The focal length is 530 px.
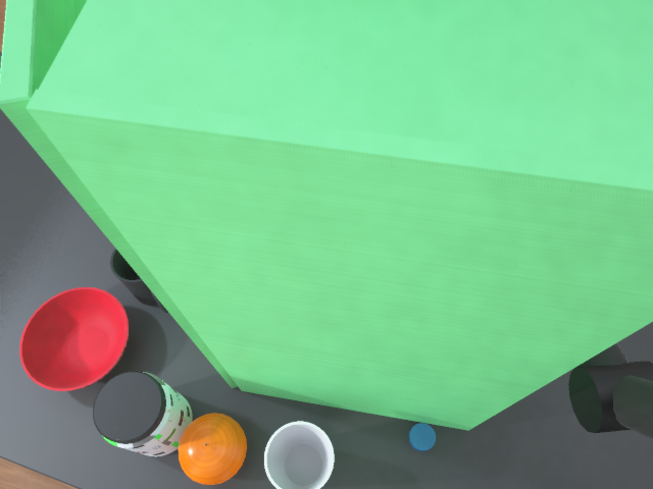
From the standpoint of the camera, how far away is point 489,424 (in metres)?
0.710

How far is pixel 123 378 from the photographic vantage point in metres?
0.611

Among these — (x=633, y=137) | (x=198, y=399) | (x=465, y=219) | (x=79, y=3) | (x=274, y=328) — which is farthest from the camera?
(x=198, y=399)

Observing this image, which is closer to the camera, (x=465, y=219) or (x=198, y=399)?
(x=465, y=219)

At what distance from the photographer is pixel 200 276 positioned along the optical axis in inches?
14.15

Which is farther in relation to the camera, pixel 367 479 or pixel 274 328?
pixel 367 479

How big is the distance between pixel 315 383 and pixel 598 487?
0.396 meters

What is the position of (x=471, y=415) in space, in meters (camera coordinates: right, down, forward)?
(0.169, 0.199, 0.614)

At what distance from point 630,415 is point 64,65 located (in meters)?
0.498

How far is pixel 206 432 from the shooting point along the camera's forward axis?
2.088 feet

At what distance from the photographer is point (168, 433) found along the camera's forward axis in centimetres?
63.1

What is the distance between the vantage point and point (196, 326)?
474 millimetres

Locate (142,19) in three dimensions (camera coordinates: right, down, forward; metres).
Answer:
(-0.085, -0.103, 0.242)

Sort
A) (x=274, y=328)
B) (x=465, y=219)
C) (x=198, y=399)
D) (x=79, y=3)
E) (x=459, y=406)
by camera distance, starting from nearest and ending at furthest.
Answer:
(x=465, y=219), (x=79, y=3), (x=274, y=328), (x=459, y=406), (x=198, y=399)

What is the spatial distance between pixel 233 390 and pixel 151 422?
0.159 m

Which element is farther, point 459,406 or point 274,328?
point 459,406

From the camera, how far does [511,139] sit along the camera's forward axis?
0.686ft

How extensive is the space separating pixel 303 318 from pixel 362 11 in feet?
0.757

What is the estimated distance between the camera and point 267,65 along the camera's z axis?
22.8 cm

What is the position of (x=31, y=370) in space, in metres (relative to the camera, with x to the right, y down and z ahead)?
(-0.395, 0.169, 0.706)

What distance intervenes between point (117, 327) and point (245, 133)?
2.088ft

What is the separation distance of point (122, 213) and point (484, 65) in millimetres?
201

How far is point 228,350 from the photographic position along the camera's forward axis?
53.7cm
